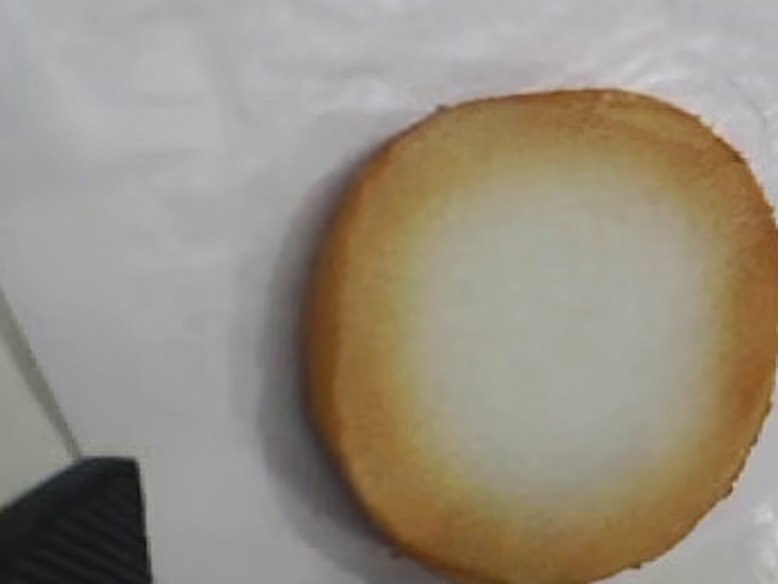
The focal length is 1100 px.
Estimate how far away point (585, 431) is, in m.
0.220
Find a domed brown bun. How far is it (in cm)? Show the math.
Location: (553, 276)
Edges: (307, 307), (774, 369)
Size in the image = √((774 − 307)² + (369 − 307)²) = 471 px
Physical size ≈ 9.7 cm
Depth = focal length × physical size ÷ size in the image = 1100 × 9.7 ÷ 471 = 22.7 cm
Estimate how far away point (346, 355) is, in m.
0.196
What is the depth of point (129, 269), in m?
0.193
